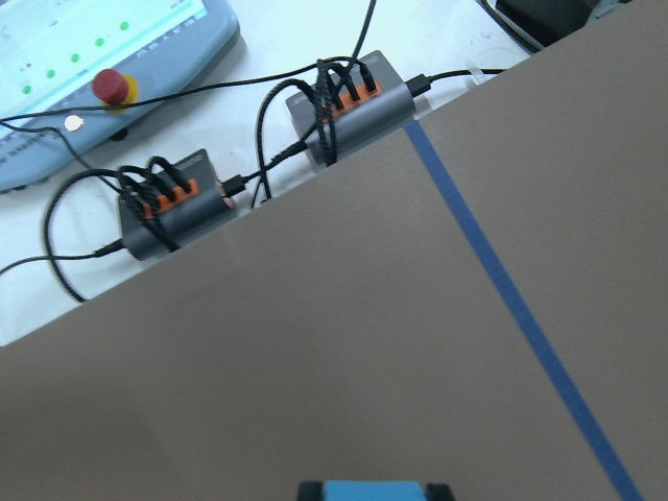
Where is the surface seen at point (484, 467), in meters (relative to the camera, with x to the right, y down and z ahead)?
(0.081, 0.119, 0.262)

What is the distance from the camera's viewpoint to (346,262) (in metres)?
0.296

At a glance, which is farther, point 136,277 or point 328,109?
point 328,109

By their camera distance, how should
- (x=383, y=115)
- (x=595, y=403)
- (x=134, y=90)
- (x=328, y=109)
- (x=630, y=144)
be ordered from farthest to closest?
(x=134, y=90), (x=383, y=115), (x=328, y=109), (x=630, y=144), (x=595, y=403)

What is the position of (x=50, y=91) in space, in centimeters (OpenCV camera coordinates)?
(-26.6, -14.7, 44.9)

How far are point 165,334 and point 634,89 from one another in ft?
1.063

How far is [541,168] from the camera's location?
0.288 metres

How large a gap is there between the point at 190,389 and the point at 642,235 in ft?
0.919

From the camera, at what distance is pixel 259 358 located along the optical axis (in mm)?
294

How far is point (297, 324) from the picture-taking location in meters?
0.294

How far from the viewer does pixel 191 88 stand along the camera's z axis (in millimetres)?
446

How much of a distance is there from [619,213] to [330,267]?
0.559 ft

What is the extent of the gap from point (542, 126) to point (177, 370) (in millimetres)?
269

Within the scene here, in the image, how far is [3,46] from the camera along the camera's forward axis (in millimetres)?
474

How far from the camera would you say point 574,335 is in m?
0.268

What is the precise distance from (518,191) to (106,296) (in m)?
0.269

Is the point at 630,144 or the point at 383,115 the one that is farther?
the point at 383,115

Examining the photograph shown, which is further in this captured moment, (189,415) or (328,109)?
(328,109)

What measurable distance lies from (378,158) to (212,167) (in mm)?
171

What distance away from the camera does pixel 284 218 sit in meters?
0.308

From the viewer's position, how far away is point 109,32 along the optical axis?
45.2 cm

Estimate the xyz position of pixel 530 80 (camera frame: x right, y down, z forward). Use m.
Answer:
(0.121, -0.104, 0.299)

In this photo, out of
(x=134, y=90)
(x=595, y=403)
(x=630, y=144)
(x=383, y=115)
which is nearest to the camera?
(x=595, y=403)
